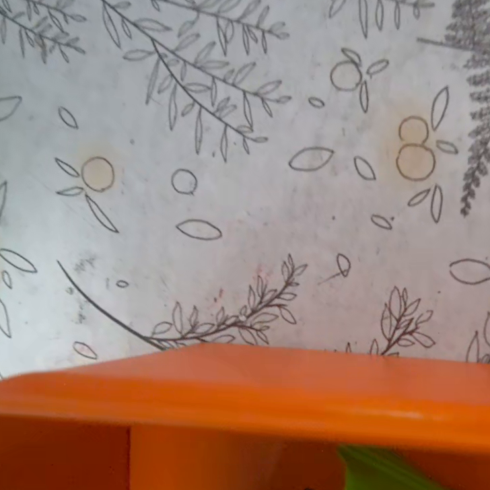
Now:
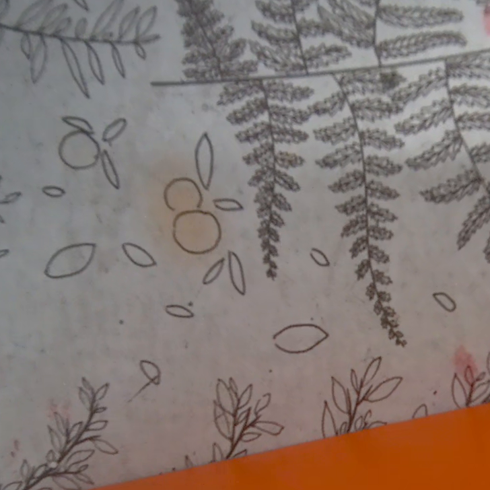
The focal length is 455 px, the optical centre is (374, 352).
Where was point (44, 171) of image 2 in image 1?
[314, 85]
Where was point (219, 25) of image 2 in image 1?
[483, 6]
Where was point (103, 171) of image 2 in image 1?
[358, 96]
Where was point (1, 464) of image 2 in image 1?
[203, 305]
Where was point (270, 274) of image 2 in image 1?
[463, 212]
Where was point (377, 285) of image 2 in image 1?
out of view
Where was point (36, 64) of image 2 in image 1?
[335, 4]
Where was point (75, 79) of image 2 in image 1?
[361, 22]
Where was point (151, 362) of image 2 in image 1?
[346, 257]
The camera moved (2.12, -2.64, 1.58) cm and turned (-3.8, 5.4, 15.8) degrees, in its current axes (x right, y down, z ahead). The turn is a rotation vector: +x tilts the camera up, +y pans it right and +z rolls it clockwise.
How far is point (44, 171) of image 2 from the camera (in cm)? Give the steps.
Match in image 1: (314, 85)
Lens distortion: small, but non-square pixels can throw off triangulation
Estimated depth ≈ 8.4 cm
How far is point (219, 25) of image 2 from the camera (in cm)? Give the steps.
Match in image 1: (483, 6)
Lens distortion: small, but non-square pixels can throw off triangulation
Estimated depth ≈ 8.1 cm
